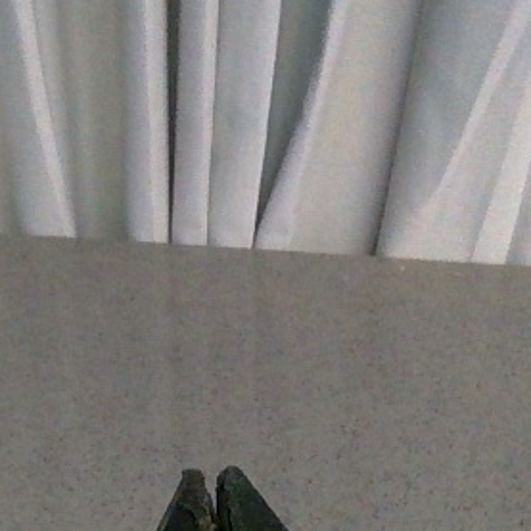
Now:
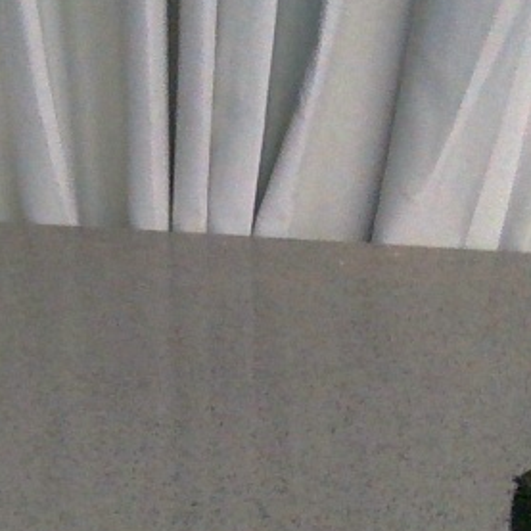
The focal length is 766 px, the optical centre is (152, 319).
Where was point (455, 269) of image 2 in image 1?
[461, 284]
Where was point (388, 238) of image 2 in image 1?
[393, 252]
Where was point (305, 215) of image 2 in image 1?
[308, 227]
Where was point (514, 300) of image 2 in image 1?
[523, 317]
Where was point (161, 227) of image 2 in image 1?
[161, 239]
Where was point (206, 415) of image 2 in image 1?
[206, 439]
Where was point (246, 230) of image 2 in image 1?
[247, 243]
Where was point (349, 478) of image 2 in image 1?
[355, 508]
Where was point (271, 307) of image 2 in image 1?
[273, 324]
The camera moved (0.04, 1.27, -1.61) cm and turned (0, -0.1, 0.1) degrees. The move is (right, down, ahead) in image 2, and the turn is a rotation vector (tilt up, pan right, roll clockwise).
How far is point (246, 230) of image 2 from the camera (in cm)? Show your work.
Same point in image 1: (247, 243)
Lens distortion: small
Corrected for the turn = (247, 243) rotated by (0, 0.1, -0.1) degrees = (248, 243)
Shift in y = 243 - 230 = 13 px
Pixels from centre = 243 - 319 = -76 px
Depth = (focal length * move down - pixels from centre * move ahead) / shift = (766 * 1.27 - (-76) * (-1.61)) / 13 = (972.82 - 122.36) / 13 = 850.46 / 13 = 65.4 cm
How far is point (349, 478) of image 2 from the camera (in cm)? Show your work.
Same point in image 1: (355, 508)
Lens distortion: small
Corrected for the turn = (355, 508) rotated by (0, 0.1, -0.1) degrees = (357, 508)
Shift in y = 508 - 478 = 30 px
Pixels from centre = 508 - 319 = 189 px
Depth = (focal length * move down - pixels from centre * move ahead) / shift = (766 * 1.27 - 189 * (-1.61)) / 30 = (972.82 - (-304.29)) / 30 = 1277.11 / 30 = 42.6 cm
